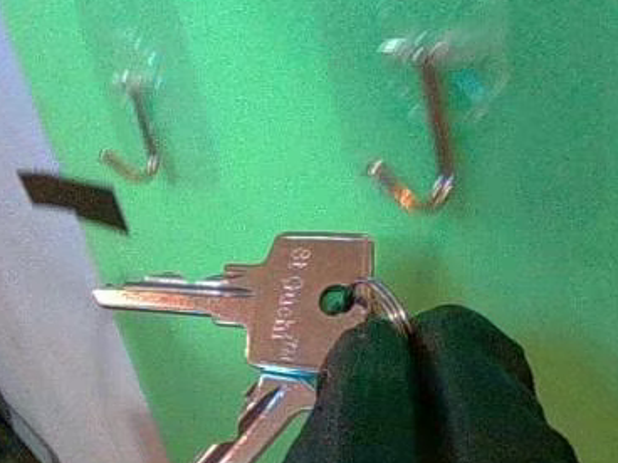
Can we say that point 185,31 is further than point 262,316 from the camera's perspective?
Yes

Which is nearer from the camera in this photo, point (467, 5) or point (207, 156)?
point (467, 5)

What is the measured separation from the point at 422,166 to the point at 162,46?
0.081 metres

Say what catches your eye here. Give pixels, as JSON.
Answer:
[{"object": "clear stick-on hook", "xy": [435, 109]}]

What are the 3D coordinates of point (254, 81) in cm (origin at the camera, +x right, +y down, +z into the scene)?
(-1.1, -3.0, 14.0)

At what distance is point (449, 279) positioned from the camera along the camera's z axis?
116 mm

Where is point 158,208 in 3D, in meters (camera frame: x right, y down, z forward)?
(-0.043, -0.006, 0.200)

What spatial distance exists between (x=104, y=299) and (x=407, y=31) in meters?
0.070

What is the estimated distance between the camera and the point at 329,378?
3.27 inches

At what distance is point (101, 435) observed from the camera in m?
0.410

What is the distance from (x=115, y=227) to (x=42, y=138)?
0.167 feet

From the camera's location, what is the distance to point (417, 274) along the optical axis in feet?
0.401

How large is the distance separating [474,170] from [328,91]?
0.033 meters

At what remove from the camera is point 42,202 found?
11.55 inches

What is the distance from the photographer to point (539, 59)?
8.9cm

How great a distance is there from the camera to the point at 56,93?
0.228 meters

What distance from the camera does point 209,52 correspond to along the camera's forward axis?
0.149 m

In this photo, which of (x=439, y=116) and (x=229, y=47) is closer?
(x=439, y=116)
